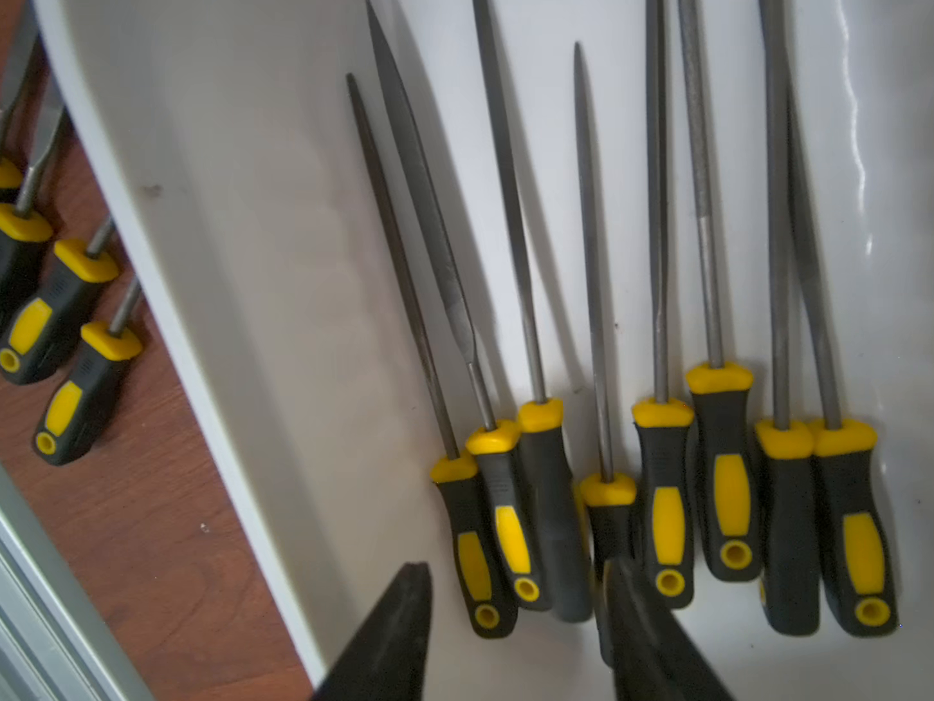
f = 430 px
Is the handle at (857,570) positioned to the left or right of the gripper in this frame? right
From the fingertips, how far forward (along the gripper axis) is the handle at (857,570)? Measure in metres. 0.019 m
